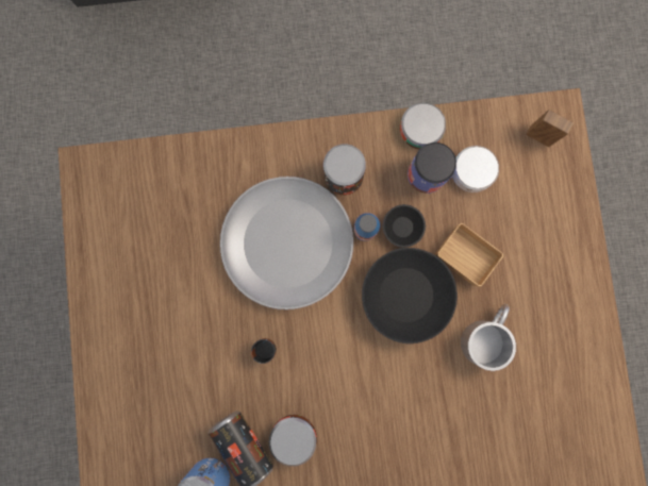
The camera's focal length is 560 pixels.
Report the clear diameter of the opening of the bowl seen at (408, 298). 17 cm
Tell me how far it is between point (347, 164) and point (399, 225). 17 cm
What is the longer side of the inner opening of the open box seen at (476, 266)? 10 cm
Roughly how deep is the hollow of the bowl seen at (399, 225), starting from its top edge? 2 cm
